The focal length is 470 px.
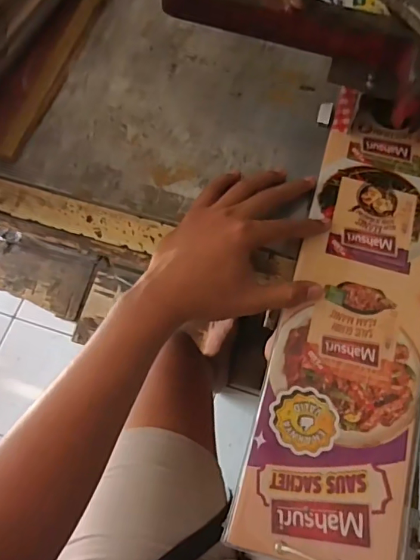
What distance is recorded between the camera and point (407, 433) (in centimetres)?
36.4

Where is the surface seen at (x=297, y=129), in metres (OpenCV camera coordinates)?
(0.090, -0.153, 0.492)

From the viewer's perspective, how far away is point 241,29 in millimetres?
473

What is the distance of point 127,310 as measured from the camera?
379 millimetres

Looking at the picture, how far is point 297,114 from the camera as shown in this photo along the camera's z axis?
0.499 meters

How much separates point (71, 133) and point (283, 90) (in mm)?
225

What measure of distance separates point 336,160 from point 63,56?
30.6 centimetres

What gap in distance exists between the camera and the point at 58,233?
456 millimetres

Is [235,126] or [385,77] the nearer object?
[385,77]

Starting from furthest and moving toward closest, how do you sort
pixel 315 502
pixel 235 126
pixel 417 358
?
pixel 235 126 → pixel 417 358 → pixel 315 502

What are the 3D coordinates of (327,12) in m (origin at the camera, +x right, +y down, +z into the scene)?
(0.107, -0.239, 0.438)

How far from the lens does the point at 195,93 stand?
1.669ft

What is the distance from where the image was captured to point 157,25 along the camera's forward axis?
1.827ft

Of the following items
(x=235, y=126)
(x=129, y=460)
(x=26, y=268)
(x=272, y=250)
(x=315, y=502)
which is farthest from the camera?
(x=26, y=268)

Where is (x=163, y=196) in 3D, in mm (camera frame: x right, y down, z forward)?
(-43, -78, 456)

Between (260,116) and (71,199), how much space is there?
0.210 meters

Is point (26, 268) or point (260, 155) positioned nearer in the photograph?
point (260, 155)

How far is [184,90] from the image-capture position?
511mm

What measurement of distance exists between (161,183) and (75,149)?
95 millimetres

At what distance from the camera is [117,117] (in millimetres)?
496

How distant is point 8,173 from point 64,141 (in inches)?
2.43

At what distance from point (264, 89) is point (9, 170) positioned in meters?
0.272

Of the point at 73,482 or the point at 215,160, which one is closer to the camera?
the point at 73,482
